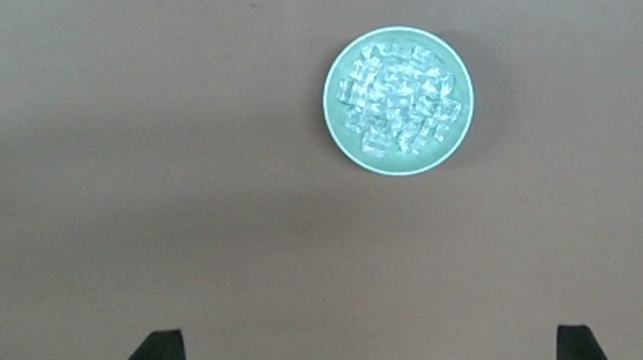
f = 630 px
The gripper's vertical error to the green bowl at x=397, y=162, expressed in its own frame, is 4.0 centimeters down.
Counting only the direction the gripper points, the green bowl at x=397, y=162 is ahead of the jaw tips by 42.6 centimeters.
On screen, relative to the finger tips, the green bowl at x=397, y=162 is higher.
